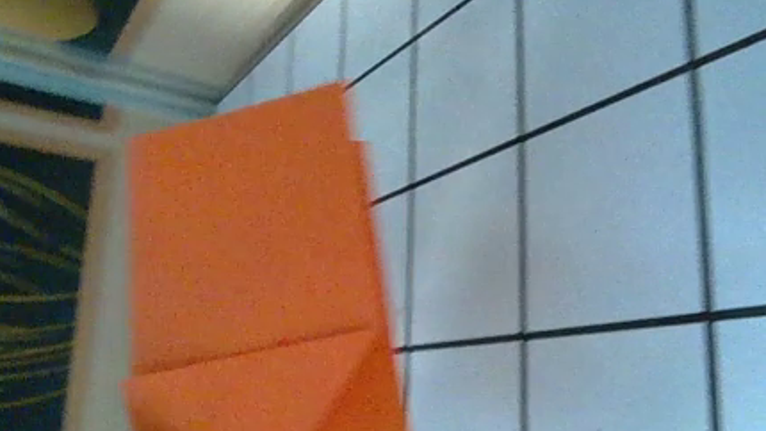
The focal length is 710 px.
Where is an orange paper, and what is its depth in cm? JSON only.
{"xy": [259, 316], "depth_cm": 25.3}
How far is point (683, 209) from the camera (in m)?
0.272
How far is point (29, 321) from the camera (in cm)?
72.1
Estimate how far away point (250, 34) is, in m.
0.706
